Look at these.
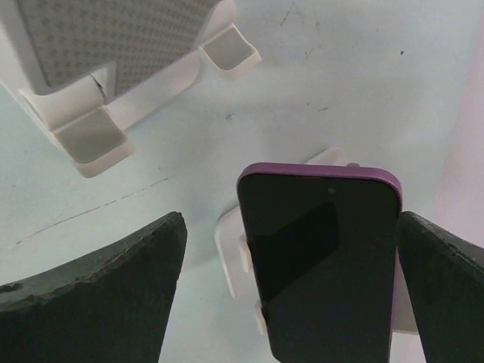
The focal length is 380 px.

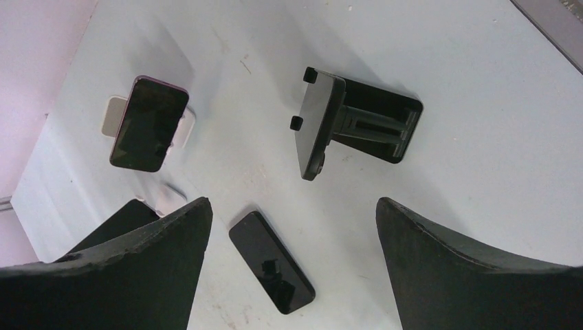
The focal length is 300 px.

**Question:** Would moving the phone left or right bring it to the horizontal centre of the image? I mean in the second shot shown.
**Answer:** right

